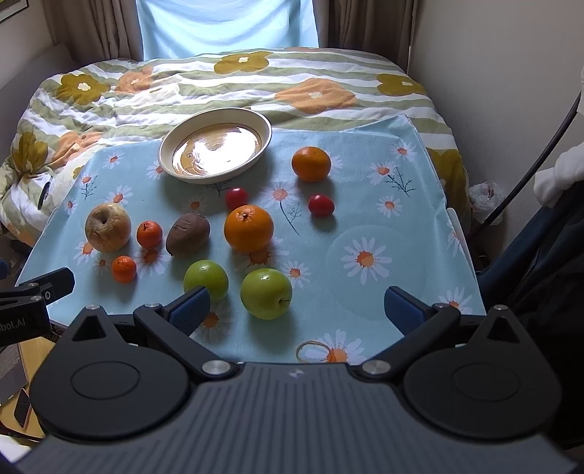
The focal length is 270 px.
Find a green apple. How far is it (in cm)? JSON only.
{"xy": [266, 290], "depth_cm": 26.4}
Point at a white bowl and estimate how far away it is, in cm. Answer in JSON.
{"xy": [246, 117], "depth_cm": 48.2}
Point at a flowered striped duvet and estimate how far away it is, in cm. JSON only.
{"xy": [88, 109], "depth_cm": 92.0}
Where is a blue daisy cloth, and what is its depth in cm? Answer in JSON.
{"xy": [390, 232], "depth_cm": 35.6}
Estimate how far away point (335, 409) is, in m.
0.044
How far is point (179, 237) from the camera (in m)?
0.316
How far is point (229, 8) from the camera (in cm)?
120.4
